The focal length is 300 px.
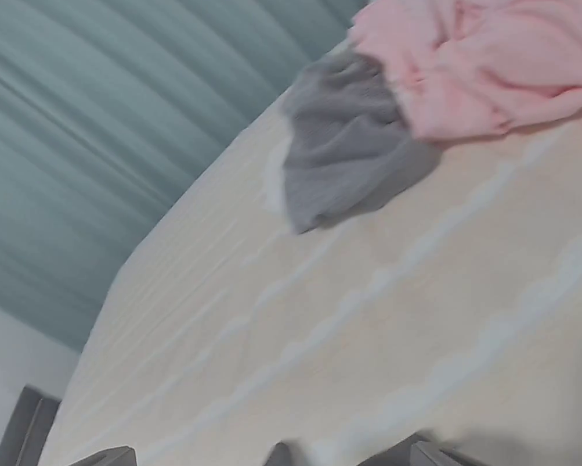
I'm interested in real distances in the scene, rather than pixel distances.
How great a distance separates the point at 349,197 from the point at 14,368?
2.741 meters

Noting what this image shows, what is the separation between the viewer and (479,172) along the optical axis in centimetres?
19.6

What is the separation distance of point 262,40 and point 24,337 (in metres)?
2.668

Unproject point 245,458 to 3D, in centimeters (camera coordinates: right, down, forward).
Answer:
(-2.9, 14.7, 16.2)

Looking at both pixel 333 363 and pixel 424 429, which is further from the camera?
pixel 333 363

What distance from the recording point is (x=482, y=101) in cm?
19.1

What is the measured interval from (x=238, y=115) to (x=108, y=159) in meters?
0.685

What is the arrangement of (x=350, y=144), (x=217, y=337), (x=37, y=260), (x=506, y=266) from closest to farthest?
(x=506, y=266), (x=350, y=144), (x=217, y=337), (x=37, y=260)

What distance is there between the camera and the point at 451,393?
117mm

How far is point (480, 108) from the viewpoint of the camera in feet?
0.634

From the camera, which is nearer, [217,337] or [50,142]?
[217,337]

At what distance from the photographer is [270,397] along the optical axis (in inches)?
7.30

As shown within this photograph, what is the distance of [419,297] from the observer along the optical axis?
0.164 meters

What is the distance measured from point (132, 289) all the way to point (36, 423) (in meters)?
1.807

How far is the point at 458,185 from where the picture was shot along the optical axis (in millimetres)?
202

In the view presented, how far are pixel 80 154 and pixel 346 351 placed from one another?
1672 millimetres

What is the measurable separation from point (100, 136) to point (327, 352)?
1.578 metres

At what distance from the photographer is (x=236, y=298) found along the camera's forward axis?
0.309 metres

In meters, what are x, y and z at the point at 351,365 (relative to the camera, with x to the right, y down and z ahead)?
(0.037, 0.076, 0.163)

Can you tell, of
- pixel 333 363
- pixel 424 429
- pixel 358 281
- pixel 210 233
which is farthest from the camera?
pixel 210 233

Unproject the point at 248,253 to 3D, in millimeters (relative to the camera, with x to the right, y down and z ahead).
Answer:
(-51, 23, 361)

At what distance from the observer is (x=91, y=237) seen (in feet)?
5.158

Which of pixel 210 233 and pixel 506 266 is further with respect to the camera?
pixel 210 233
